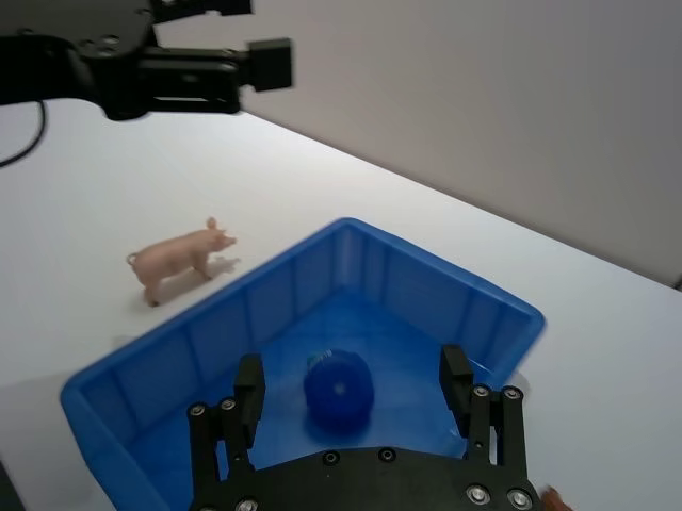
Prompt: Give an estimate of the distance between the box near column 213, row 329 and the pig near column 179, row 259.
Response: About 4.1 in.

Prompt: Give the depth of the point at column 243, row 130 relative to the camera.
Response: About 26.4 in.

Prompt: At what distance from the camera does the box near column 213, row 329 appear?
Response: About 11.0 in.

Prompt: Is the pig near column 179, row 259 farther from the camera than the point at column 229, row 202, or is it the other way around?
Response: The point at column 229, row 202.

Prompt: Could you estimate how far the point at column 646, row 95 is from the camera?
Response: About 14.6 in.

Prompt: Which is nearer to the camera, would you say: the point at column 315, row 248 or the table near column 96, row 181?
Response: The point at column 315, row 248.

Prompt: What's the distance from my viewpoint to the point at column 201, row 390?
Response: About 11.6 in.

